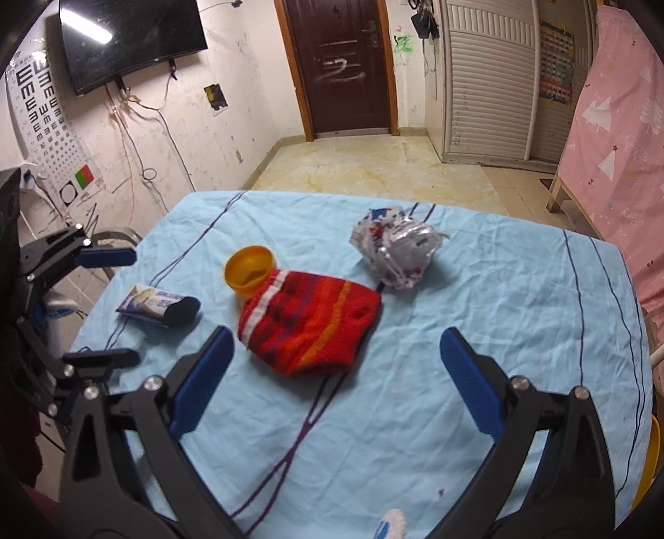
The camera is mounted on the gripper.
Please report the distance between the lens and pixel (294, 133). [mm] 2290 mm
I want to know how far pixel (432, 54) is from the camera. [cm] 126.8 cm
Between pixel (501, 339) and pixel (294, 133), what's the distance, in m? 2.581 m
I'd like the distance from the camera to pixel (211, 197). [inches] 12.0 in
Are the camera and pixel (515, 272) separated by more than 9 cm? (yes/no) yes
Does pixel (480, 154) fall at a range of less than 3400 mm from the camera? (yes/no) yes
